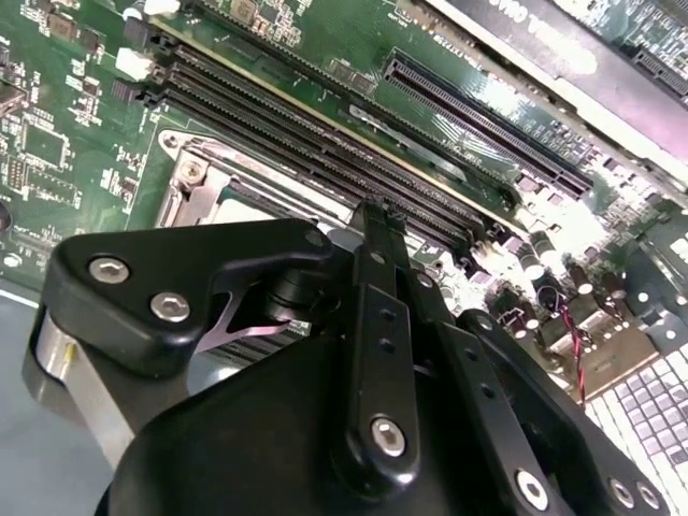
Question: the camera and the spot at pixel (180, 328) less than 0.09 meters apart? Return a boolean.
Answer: True

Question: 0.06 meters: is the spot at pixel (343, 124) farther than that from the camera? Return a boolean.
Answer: True

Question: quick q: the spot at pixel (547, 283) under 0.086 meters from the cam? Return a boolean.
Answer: False

